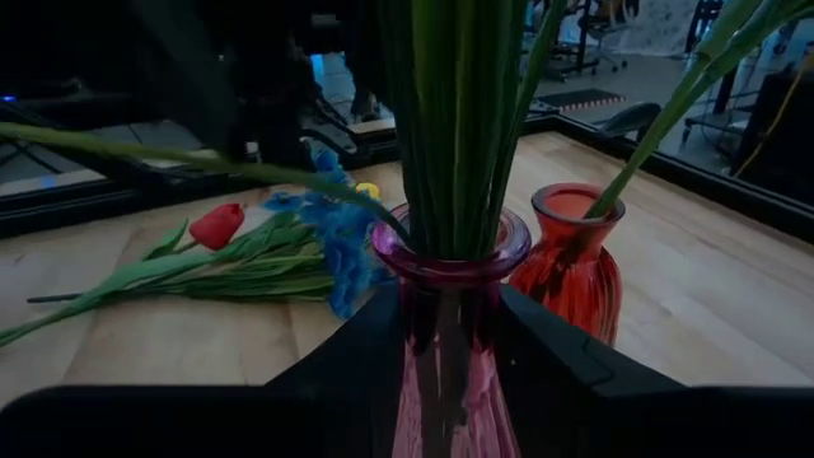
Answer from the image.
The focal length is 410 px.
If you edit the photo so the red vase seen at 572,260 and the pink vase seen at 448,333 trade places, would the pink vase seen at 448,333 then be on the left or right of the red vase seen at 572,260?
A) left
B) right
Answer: B
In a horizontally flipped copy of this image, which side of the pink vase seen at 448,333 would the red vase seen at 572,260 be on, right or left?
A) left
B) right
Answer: A
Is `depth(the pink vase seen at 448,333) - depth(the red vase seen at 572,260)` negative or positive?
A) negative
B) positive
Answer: A
